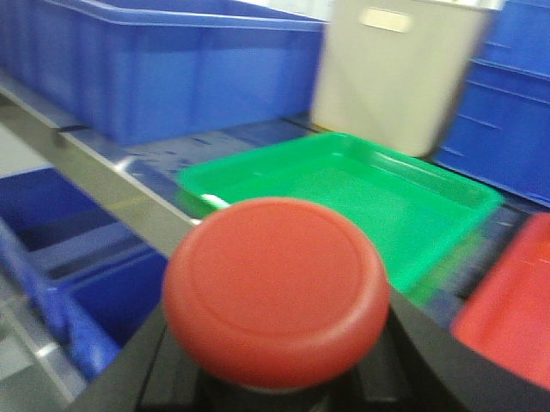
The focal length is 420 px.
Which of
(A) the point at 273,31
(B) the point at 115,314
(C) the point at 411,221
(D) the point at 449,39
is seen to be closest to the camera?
(C) the point at 411,221

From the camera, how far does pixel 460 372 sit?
71 mm

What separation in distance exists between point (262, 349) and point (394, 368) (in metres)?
0.03

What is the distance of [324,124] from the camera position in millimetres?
741

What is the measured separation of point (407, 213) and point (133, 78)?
13.99 inches

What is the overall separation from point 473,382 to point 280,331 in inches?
1.25

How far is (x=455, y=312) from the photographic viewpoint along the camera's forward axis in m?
0.34

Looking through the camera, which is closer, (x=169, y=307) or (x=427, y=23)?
(x=169, y=307)

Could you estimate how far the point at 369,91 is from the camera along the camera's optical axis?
0.66 meters

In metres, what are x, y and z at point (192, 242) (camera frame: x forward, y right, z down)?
(0.085, -0.016, 0.010)

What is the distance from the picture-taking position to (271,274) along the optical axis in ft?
0.26

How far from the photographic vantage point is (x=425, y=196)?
1.771 feet

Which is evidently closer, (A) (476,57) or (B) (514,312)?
(B) (514,312)

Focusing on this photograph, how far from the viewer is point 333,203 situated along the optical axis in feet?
1.60

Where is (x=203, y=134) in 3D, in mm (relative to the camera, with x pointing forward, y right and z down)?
(638, -108, -90)

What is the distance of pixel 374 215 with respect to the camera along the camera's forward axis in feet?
1.55

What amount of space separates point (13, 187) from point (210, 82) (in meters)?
0.73

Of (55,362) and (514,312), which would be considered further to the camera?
(55,362)

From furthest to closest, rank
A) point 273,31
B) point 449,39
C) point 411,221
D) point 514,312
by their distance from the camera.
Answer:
point 273,31, point 449,39, point 411,221, point 514,312

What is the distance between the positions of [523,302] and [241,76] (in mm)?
460

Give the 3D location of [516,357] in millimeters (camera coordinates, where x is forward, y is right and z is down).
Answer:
(300, 171, 116)

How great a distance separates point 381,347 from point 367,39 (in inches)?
24.40

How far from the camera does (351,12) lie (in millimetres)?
642
